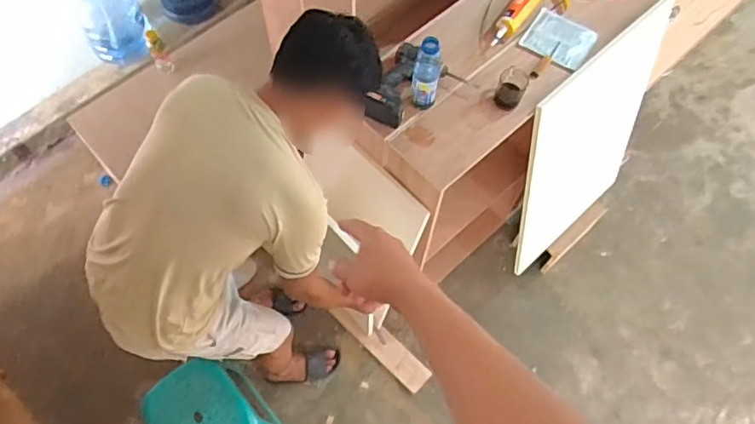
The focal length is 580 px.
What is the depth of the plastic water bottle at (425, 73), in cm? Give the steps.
Edges: (435, 36), (418, 108)
Actual span ~ 18.5 cm
Span in pixels = sqrt((435 - 418)**2 + (108 - 36)**2) = 74 px
Depth = focal length * actual span / span in pixels = 580 * 18.5 / 74 = 145.0 cm
